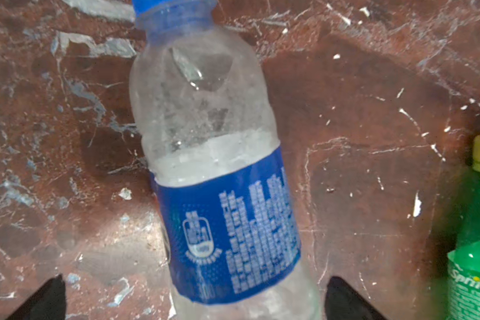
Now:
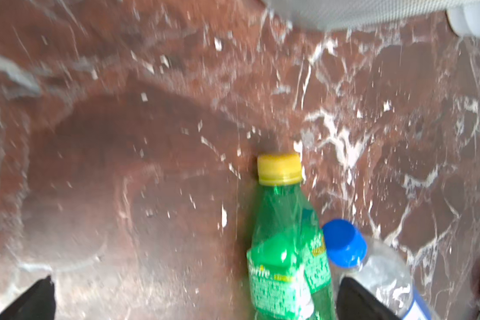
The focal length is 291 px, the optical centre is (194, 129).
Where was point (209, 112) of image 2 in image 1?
[414, 74]
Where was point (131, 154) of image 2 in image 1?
[316, 121]
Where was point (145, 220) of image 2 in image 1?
[324, 195]
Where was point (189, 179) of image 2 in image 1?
[379, 156]
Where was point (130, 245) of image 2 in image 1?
[307, 220]
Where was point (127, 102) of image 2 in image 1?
[317, 60]
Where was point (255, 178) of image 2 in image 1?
[467, 163]
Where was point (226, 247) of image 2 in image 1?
[415, 241]
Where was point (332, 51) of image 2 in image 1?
out of view
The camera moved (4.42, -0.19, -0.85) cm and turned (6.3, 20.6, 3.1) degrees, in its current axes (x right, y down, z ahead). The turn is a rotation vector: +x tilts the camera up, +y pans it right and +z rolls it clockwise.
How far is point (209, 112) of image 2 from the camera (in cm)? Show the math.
Same point in image 1: (414, 74)
Lens distortion: small
With the camera's turn undone = (414, 74) rotated by (-6.3, -20.6, -3.1) degrees = (277, 106)
Parallax in x = 277 - 209 = 68 px
Pixels from centre = 277 - 194 = 83 px
Depth = (focal length × move right - pixels from centre × move ahead) / parallax = (291 × 4.42 - 83 × (-0.85)) / 68 = (1286.22 - (-70.55)) / 68 = 1356.77 / 68 = 20.0 cm
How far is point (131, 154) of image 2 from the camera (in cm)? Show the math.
Same point in image 1: (316, 121)
Lens distortion: small
With the camera's turn undone = (316, 121) rotated by (-6.3, -20.6, -3.1) degrees = (205, 149)
Parallax in x = 205 - 131 = 74 px
Pixels from centre = 205 - 194 = 11 px
Depth = (focal length × move right - pixels from centre × move ahead) / parallax = (291 × 4.42 - 11 × (-0.85)) / 74 = (1286.22 - (-9.35)) / 74 = 1295.57 / 74 = 17.5 cm
